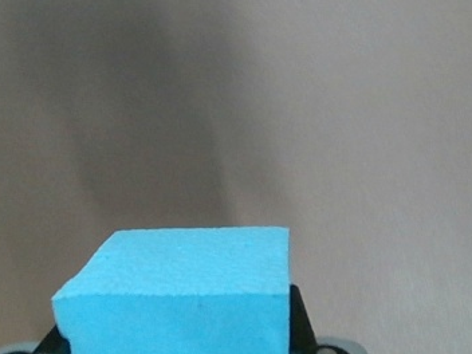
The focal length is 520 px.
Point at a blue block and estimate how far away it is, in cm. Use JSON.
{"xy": [174, 315], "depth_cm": 11.3}
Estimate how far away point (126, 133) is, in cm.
29.3
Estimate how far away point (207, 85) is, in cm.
29.1
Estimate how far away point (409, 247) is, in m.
0.26
